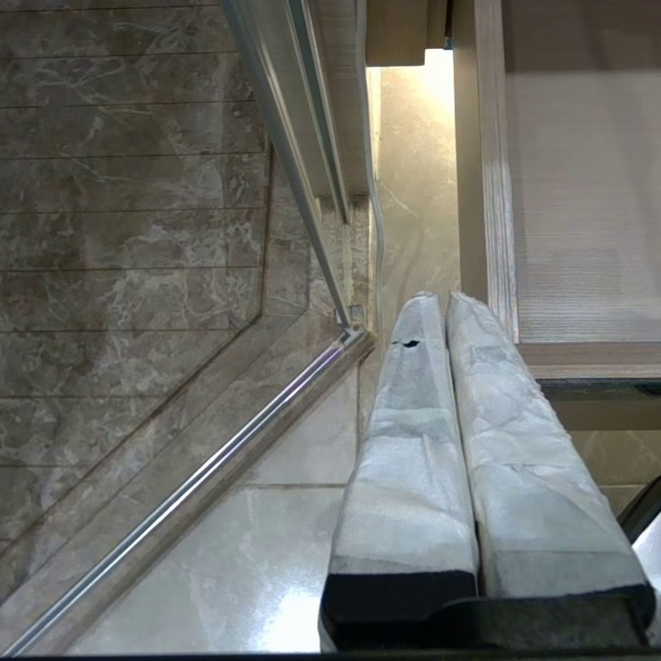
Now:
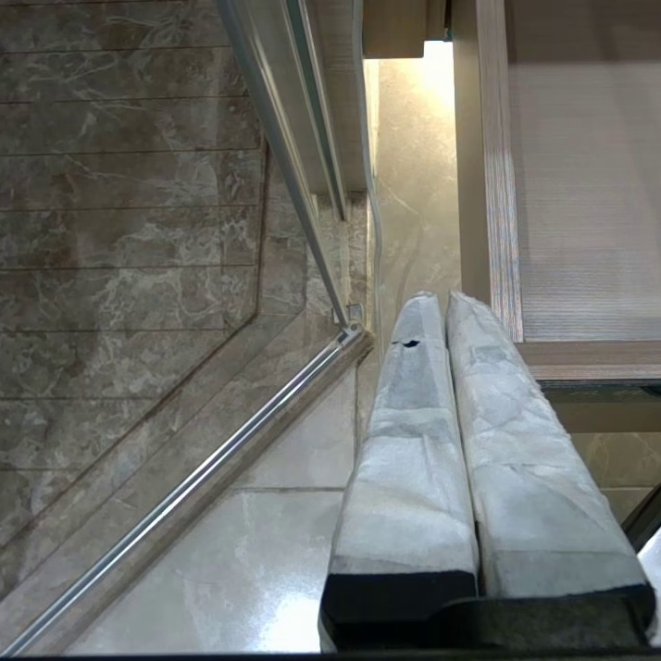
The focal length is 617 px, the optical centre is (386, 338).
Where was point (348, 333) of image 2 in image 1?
[350, 334]
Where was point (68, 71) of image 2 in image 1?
[76, 76]
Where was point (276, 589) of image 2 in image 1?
[279, 583]
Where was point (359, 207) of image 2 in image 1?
[361, 211]
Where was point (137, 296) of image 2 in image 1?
[144, 297]
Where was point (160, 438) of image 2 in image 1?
[166, 435]
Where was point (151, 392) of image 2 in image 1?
[158, 390]
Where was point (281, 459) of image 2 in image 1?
[285, 456]
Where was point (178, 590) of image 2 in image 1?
[184, 584]
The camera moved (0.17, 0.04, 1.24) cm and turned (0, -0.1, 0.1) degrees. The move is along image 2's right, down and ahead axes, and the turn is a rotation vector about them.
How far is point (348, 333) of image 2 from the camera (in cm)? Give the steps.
Match in image 1: (350, 334)
Lens distortion: small
Without the rotation = (350, 334) rotated by (0, 0.1, -0.1) degrees = (351, 334)
Parallax in x = 351 - 348 = 3 px, too small to triangulate
Estimated depth ≈ 52.5 cm
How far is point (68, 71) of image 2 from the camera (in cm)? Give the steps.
Match in image 1: (76, 76)
Lens distortion: small
Without the rotation = (76, 76) rotated by (0, 0.1, -0.1) degrees = (77, 77)
Parallax in x = 77 - 68 = 9 px, too small to triangulate
Estimated depth ≈ 60.1 cm
